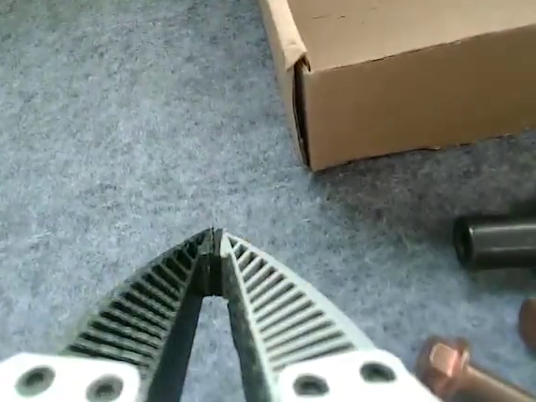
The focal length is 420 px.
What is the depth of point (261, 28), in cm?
21.1
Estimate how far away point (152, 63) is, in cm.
21.4
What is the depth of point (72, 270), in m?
0.170
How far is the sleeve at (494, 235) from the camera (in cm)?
12.7
